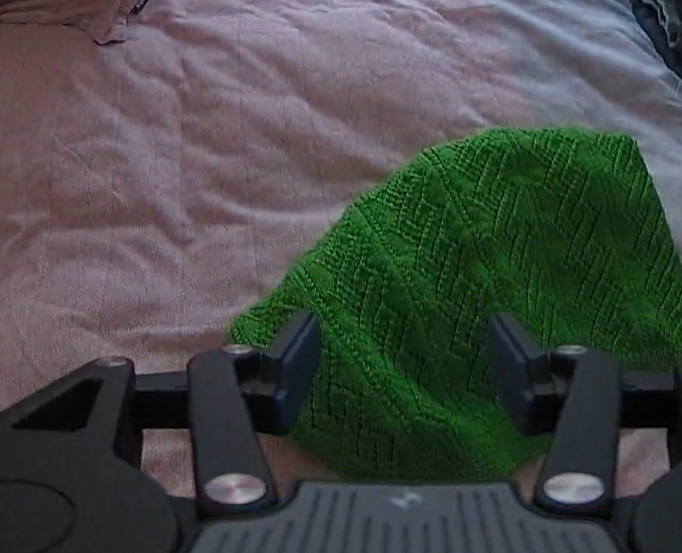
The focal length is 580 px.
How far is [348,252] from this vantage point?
446mm

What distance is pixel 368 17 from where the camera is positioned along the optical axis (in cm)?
63.3

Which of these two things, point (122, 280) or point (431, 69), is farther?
point (431, 69)

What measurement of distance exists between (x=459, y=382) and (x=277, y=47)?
409 millimetres

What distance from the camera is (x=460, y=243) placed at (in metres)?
0.446

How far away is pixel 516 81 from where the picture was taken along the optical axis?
60.8cm

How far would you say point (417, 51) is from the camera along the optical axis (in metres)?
0.614

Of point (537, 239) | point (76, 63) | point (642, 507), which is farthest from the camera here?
point (76, 63)

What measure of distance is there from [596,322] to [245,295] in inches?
11.81

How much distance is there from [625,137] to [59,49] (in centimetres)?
64.4

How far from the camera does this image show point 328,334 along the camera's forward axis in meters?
0.401

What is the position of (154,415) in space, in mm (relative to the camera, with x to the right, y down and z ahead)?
(-33, 25, 95)

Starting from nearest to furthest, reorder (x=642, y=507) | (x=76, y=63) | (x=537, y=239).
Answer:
(x=642, y=507) → (x=537, y=239) → (x=76, y=63)

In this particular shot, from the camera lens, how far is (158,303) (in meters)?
0.489

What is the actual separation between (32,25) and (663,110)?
79.7 cm

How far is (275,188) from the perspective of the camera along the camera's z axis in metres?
0.546

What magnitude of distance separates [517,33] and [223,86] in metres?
0.361

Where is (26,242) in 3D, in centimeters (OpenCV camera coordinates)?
(-30.9, -2.2, 50.8)

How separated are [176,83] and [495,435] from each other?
47.8 cm

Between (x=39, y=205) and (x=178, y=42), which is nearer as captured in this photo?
(x=39, y=205)

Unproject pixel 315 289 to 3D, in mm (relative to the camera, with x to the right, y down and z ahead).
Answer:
(-19, 9, 423)

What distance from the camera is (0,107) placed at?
1.830 feet

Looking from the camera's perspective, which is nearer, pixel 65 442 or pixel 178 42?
pixel 65 442
